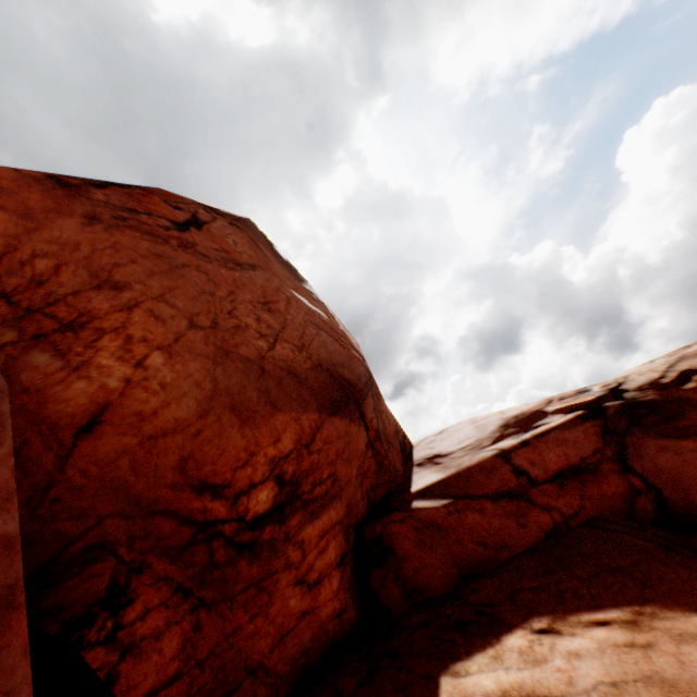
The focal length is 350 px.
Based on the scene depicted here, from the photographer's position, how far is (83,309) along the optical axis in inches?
213

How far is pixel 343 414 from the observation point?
8.02m

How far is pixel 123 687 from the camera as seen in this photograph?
495 cm

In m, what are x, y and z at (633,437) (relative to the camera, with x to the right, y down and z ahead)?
(7.12, 2.22, 8.71)

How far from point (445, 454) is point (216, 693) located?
7.60 meters

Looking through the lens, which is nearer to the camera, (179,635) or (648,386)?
(179,635)

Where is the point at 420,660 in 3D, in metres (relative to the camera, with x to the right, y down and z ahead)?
(1.13, 4.85, 5.42)

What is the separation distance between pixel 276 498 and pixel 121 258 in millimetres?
5007

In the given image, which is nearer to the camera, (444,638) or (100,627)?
(100,627)

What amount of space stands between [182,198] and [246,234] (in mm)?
1954

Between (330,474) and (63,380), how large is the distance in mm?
4792

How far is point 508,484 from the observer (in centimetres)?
852

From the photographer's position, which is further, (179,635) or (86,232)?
(86,232)

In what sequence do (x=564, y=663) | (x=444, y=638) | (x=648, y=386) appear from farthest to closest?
(x=648, y=386), (x=444, y=638), (x=564, y=663)

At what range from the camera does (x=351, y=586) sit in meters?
7.26

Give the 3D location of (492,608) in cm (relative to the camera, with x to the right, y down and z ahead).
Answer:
(250, 450, 604)

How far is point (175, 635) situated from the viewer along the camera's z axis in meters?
5.41

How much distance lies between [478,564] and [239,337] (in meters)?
6.84

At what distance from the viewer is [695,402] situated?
27.5 feet

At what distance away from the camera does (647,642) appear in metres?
4.82

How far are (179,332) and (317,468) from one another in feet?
11.8

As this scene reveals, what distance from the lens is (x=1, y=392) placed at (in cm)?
306

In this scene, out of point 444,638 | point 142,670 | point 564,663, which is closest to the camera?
point 564,663
